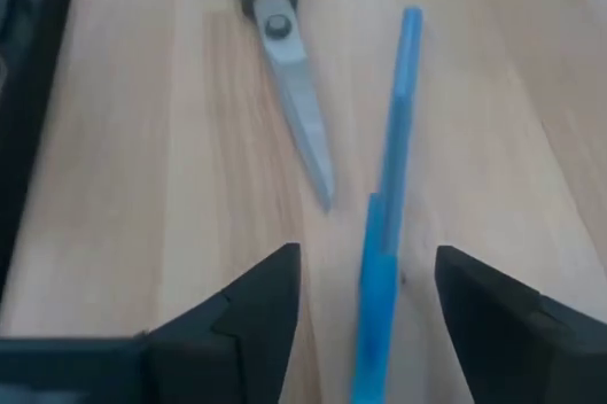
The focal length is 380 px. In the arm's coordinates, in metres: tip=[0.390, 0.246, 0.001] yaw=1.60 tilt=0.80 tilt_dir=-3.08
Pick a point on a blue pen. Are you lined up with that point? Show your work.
Blue pen: pixel (382, 220)
Going straight down, the gripper lands at: (375, 268)
Error right in the image ≈ 0.002 m
Error up in the image ≈ 0.016 m
Image right, in the arm's axes = (cos(yaw), sin(yaw)) = (cos(1.60), sin(1.60)) = (-0.029, 1.000)
Image up, in the arm's axes = (-sin(yaw), cos(yaw)) = (-1.000, -0.029)
Move = error right · image right + error up · image up = 0.002 · (-0.029, 1.000) + 0.016 · (-1.000, -0.029) = (-0.016, 0.002) m
Goal = tip + move = (0.390, 0.246) + (-0.016, 0.002) = (0.374, 0.248) m
Length of the move = √((-0.016)² + 0.002²) = 0.016 m
Lined up (within 0.02 m)? 0.016 < 0.02, so yes
